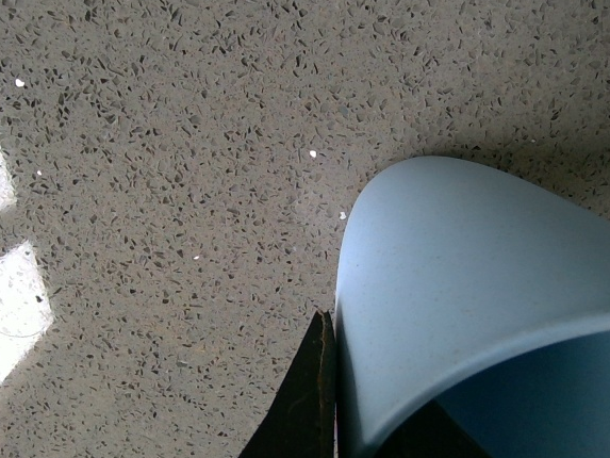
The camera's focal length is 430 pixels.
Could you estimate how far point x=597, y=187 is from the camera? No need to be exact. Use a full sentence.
The photo places point x=597, y=187 at a depth of 17 cm.

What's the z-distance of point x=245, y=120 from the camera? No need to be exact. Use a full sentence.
Point x=245, y=120 is at a depth of 14 cm.

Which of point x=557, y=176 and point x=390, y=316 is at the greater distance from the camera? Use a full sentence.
Of point x=557, y=176 and point x=390, y=316, the one farther from the camera is point x=557, y=176.

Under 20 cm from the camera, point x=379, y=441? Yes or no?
yes

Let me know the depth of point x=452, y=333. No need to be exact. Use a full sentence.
In camera coordinates, point x=452, y=333 has a depth of 6 cm.

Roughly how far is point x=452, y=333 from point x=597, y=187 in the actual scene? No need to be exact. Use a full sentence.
The estimated distance from point x=597, y=187 to point x=452, y=333 is 14 cm.

